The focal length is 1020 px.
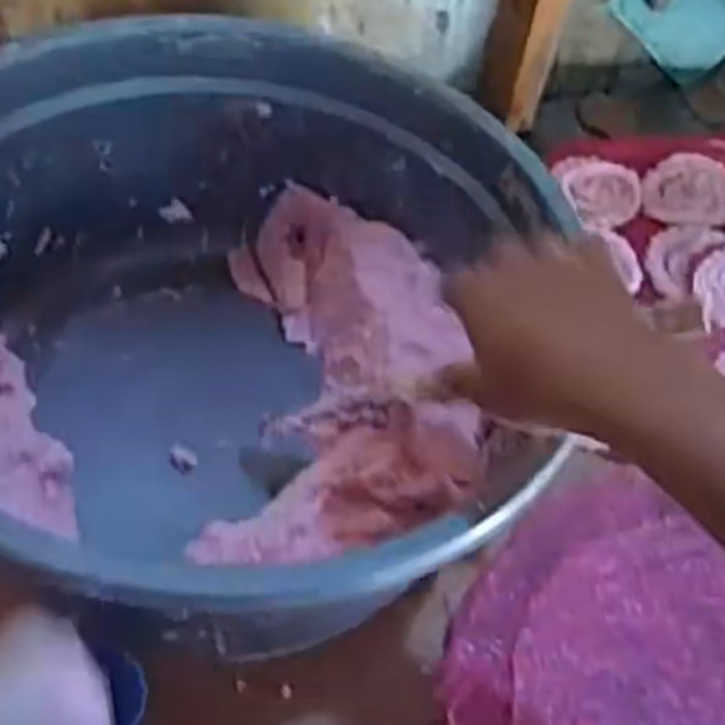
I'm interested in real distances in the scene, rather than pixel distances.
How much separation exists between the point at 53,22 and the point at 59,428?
0.341 meters

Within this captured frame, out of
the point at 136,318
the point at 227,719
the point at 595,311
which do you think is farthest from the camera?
the point at 136,318

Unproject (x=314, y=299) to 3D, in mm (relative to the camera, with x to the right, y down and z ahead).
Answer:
(-35, -46, 749)

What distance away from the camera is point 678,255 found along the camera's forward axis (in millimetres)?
821

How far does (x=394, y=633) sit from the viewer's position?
59.0 centimetres

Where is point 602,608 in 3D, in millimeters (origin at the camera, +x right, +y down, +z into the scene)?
(148, 152, 628)

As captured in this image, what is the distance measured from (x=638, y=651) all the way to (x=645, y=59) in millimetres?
685

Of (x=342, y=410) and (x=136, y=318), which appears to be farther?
(x=136, y=318)

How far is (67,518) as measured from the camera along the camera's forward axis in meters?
0.619

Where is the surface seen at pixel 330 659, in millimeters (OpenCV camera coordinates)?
(-19, 171, 587)

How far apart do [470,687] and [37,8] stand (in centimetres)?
60.7

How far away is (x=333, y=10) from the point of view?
0.889m

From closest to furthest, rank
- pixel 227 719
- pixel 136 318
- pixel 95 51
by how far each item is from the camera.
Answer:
pixel 227 719
pixel 95 51
pixel 136 318

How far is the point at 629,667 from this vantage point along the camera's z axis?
0.609 metres

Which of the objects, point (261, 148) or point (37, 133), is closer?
point (37, 133)

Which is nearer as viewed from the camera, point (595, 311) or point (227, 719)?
point (595, 311)

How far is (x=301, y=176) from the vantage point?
0.751 metres

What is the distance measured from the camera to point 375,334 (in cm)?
68.3

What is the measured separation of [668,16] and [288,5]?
41.3 cm

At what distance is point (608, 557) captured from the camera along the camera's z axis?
2.131 ft

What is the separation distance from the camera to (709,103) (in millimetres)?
1089

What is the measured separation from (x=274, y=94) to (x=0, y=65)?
0.587ft

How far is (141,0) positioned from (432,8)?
10.21 inches
